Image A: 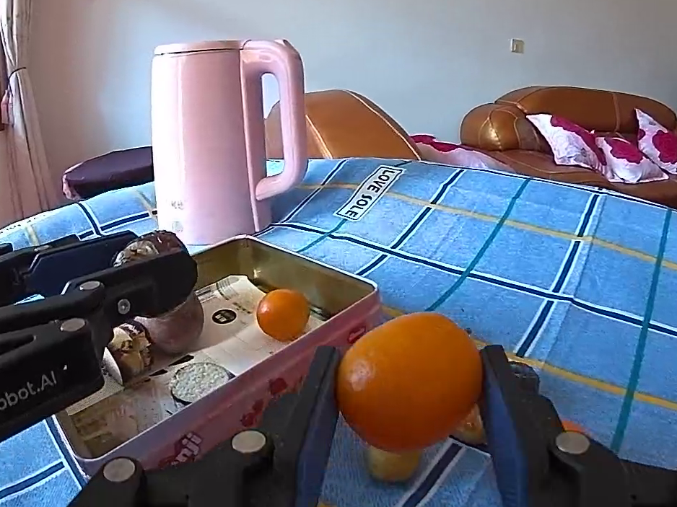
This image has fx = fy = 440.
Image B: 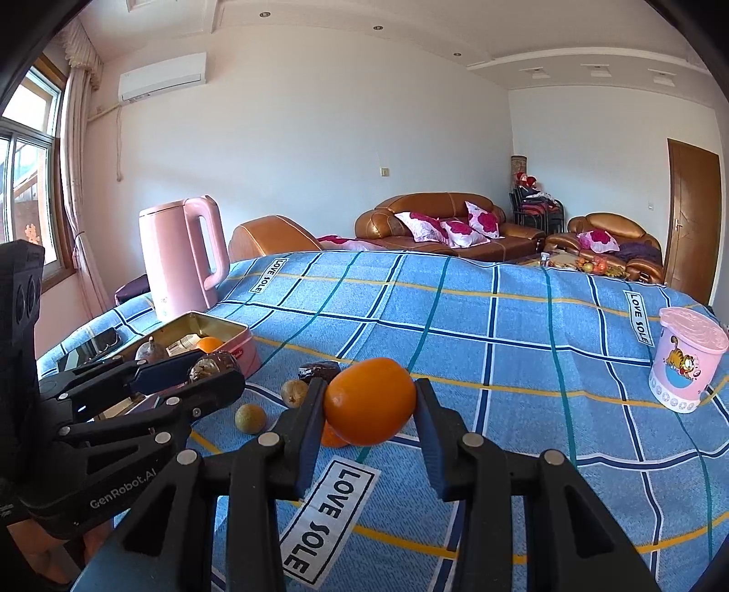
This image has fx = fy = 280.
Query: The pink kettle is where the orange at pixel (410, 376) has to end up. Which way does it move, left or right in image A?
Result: Left
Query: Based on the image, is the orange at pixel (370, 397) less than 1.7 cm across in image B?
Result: No
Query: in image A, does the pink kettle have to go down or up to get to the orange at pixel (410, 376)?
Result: Down
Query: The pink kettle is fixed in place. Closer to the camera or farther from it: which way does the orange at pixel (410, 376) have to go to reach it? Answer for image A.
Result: Farther
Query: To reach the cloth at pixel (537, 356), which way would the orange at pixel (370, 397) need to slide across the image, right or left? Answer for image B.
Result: Right
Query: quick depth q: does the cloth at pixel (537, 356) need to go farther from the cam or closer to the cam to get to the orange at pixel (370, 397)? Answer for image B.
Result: Closer
